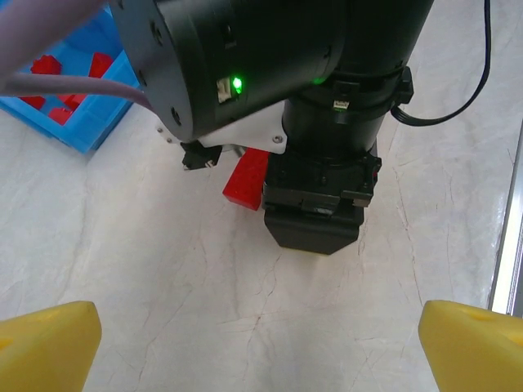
A horizontal line sweeps down the photo from the top edge. Which of the red block seen at (243, 188) or the red lego seen at (100, 63) does it touch first?
1. the red lego
2. the red block
1
Assuming grippers parked at each side edge of the image and the closer one picks things up, will the left gripper pick up the blue tray seen at (96, 116)?
1. no
2. yes
2
If the camera pans right, will the blue tray seen at (96, 116) drift toward the middle of the frame?
1. yes
2. no
2
Placing cropped thumbnails of the red block seen at (243, 188) and the red lego seen at (100, 63) side by side in their original left-to-right order, which would be at the left end, the red lego seen at (100, 63) or the red block seen at (243, 188)?
1. the red block
2. the red lego
2
Which side of the red lego seen at (100, 63) is its near side to the gripper, right or left, as the camera sees it?
1. right
2. left
1
